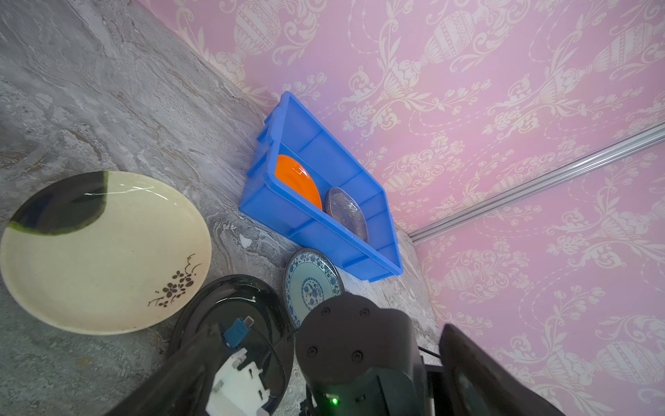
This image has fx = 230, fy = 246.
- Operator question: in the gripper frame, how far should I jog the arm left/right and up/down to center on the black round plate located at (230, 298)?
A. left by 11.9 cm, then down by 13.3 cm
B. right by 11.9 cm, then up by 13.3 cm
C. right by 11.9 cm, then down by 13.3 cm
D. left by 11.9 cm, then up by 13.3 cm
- A
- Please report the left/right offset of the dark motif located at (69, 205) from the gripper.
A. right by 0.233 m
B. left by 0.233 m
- B
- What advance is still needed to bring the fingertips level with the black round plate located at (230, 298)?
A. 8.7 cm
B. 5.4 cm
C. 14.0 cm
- C
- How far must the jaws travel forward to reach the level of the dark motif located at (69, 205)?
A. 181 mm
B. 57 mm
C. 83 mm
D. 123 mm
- D
